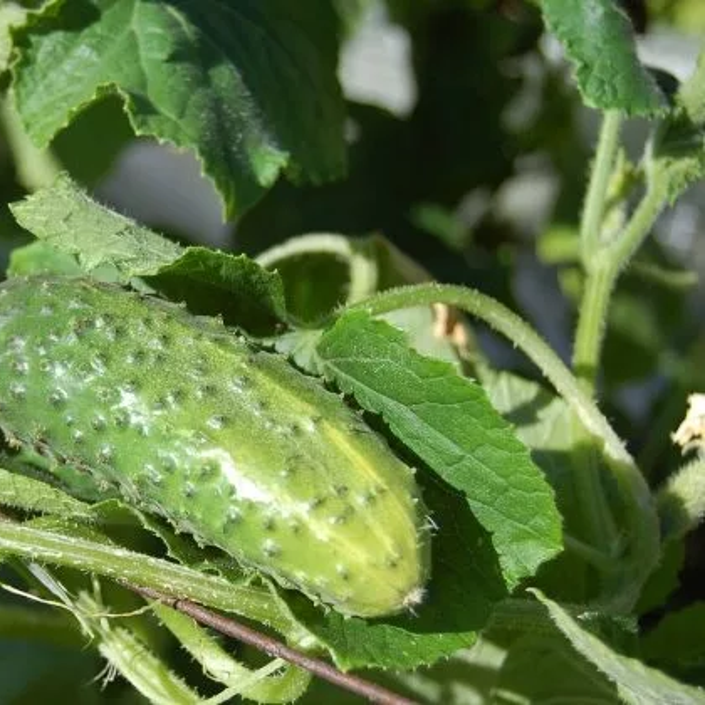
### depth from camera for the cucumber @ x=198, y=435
38.4 cm

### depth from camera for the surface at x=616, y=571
45.1 cm

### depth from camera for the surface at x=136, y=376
39.5 cm

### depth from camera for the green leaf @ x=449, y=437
39.9 cm

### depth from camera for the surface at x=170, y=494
38.5 cm

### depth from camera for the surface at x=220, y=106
46.7 cm

